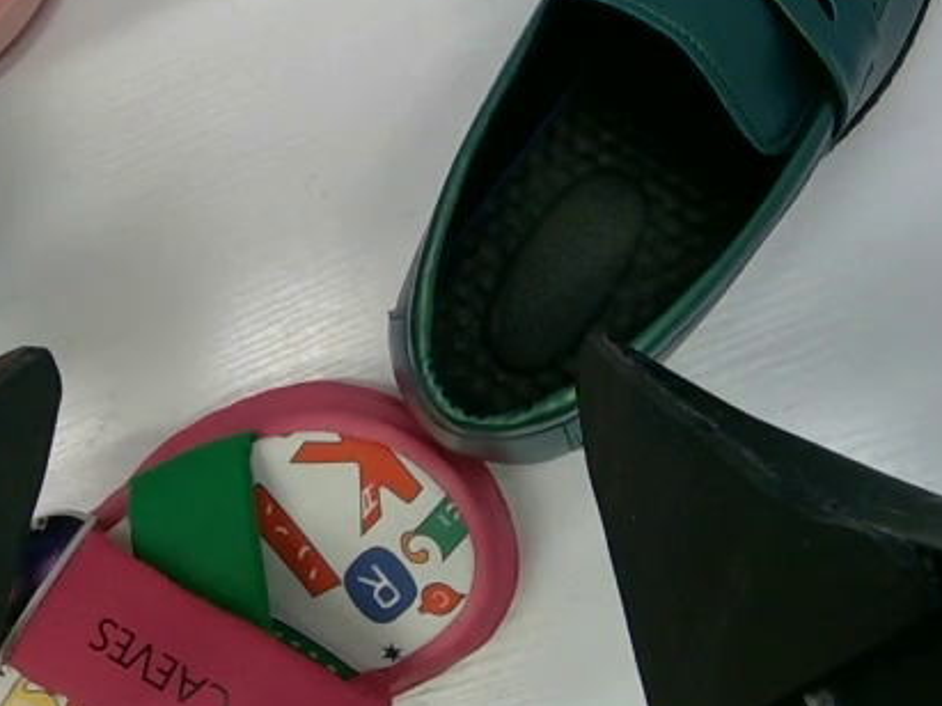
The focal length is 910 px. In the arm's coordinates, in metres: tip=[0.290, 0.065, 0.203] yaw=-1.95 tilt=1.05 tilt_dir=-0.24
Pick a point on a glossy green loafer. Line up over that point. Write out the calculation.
Glossy green loafer: at (732, 12)
Where the gripper would land: (403, 373)
Offset right in the image ≈ 0.085 m
Offset up in the image ≈ 0.090 m
Image right, in the arm's axes = (cos(yaw), sin(yaw)) = (cos(-1.95), sin(-1.95)) = (-0.370, -0.929)
Image up, in the arm's axes = (-sin(yaw), cos(yaw)) = (0.929, -0.370)
Move = offset right * image right + offset up * image up = 0.085 * (-0.370, -0.929) + 0.090 * (0.929, -0.370) = (0.052, -0.112) m
New position = tip + move = (0.290, 0.065) + (0.052, -0.112) = (0.342, -0.047) m
Length of the move = sqrt(0.052^2 + (-0.112)^2) = 0.123 m
Lined up before the move (within 0.02 m)? 0.123 >= 0.02, so no
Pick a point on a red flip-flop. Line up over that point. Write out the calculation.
Red flip-flop: at (273, 608)
Where the gripper would land: (403, 373)
Offset right in the image ≈ -0.056 m
Offset up in the image ≈ -0.073 m
Image right, in the arm's axes = (cos(yaw), sin(yaw)) = (cos(-1.95), sin(-1.95)) = (-0.370, -0.929)
Image up, in the arm's axes = (-sin(yaw), cos(yaw)) = (0.929, -0.370)
Move = offset right * image right + offset up * image up = -0.056 * (-0.370, -0.929) + (-0.073) * (0.929, -0.370) = (-0.047, 0.079) m
New position = tip + move = (0.290, 0.065) + (-0.047, 0.079) = (0.243, 0.144) m
Length of the move = sqrt((-0.047)^2 + 0.079^2) = 0.092 m
Lined up before the move (within 0.02 m)? 0.092 >= 0.02, so no
